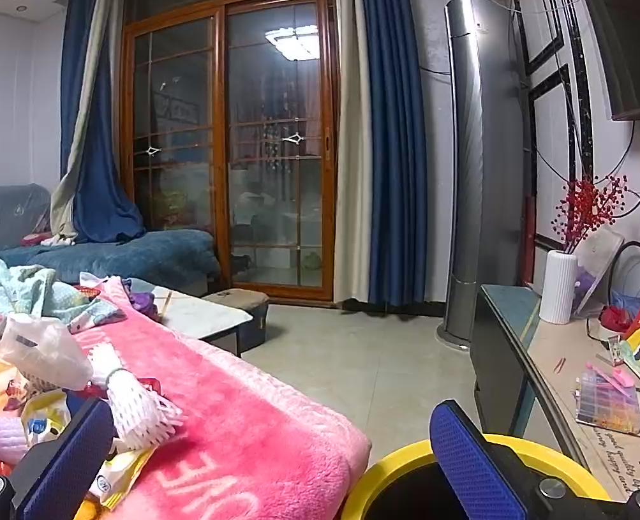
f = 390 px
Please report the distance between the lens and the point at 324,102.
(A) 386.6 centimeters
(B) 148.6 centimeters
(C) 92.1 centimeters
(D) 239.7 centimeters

(D)

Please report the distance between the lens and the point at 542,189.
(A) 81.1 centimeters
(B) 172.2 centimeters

(B)

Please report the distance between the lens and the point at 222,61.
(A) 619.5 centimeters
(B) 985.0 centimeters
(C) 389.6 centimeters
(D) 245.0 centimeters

(D)

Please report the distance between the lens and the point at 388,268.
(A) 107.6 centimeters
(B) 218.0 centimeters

(B)

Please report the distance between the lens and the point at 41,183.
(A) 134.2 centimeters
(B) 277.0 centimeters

(B)

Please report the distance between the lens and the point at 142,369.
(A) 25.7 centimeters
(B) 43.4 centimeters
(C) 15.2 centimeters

(B)

